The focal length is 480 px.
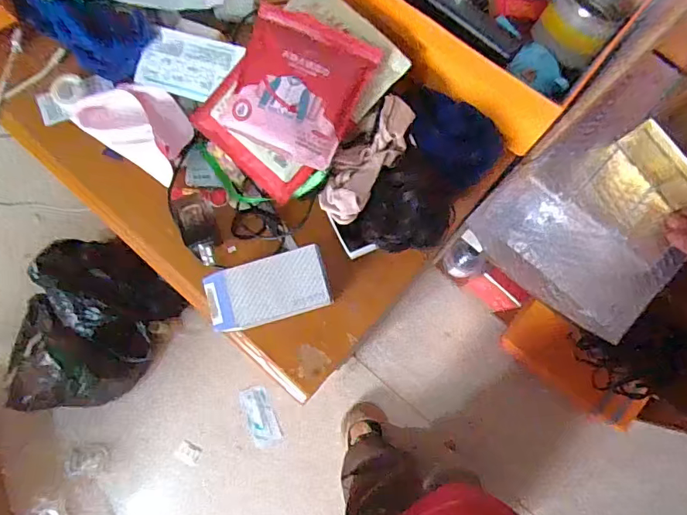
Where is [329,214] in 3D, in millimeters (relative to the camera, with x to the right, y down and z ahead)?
(-14, -43, 479)

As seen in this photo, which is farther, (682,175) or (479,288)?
(479,288)

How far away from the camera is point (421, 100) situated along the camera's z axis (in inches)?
20.32

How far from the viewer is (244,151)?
1.606ft

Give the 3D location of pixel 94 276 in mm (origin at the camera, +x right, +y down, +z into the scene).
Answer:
(-525, 40, 1012)

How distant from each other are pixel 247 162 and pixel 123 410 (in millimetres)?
874

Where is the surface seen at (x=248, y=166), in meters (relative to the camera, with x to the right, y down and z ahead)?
(-0.098, -0.094, 0.494)

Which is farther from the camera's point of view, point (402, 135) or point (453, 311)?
point (453, 311)

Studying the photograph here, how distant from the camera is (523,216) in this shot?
1.644ft

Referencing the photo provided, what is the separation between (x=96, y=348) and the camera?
1040mm

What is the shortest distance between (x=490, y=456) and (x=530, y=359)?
24.7 centimetres

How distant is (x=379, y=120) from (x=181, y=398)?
907 mm

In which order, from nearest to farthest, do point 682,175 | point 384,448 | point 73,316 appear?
point 682,175, point 73,316, point 384,448

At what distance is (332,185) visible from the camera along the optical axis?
481 mm

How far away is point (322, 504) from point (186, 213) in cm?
85.9

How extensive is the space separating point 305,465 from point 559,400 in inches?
23.52

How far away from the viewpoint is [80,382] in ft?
3.42

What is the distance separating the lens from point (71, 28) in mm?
540

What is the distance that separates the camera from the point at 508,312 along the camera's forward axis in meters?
1.09

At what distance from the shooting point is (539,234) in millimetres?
501

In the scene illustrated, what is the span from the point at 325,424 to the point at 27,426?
74.2 centimetres

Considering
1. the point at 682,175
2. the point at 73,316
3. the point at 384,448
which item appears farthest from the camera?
the point at 384,448

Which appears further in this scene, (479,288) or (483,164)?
(479,288)
